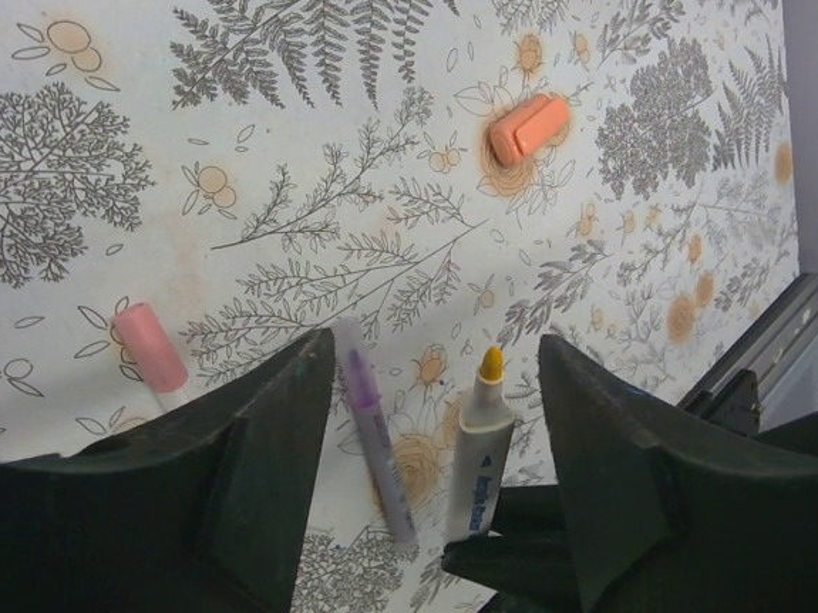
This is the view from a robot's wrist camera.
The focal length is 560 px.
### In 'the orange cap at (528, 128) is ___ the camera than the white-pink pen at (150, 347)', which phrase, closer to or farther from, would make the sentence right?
Farther from.

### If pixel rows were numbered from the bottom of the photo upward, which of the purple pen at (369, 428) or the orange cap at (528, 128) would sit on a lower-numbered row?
The purple pen.

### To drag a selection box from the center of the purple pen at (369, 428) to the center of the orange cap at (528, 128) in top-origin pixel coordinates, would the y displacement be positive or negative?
Negative.

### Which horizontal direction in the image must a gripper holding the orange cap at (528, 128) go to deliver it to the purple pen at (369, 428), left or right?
Left.

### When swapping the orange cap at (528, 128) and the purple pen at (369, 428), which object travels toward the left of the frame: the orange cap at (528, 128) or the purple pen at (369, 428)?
The orange cap.

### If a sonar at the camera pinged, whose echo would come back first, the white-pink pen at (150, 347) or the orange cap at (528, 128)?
The white-pink pen.

